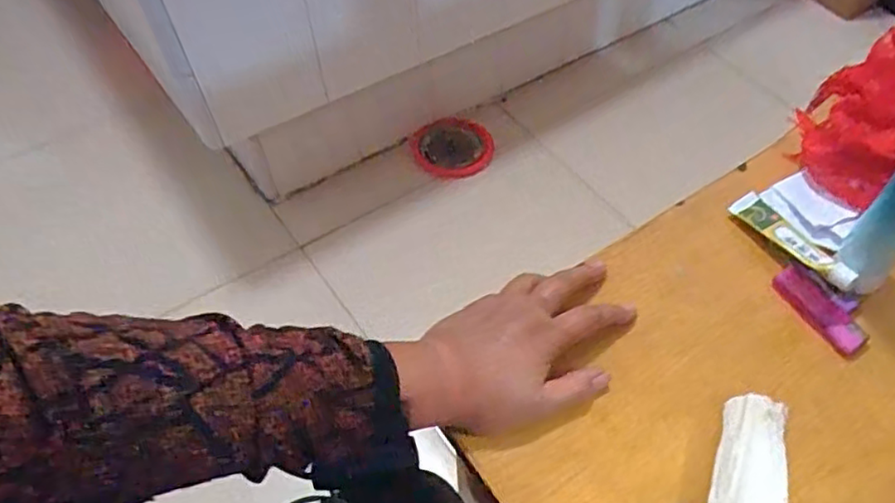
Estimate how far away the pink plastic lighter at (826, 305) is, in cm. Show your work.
Endpoints: (784, 267), (865, 345)
Actual size ≈ 8.8 cm
Size in pixels = sqrt((865 - 784)^2 + (345 - 267)^2) = 112 px
Focal length ≈ 650 px
Distance from the camera = focal length * actual size / size in pixels = 650 * 8.8 / 112 = 51.1 cm
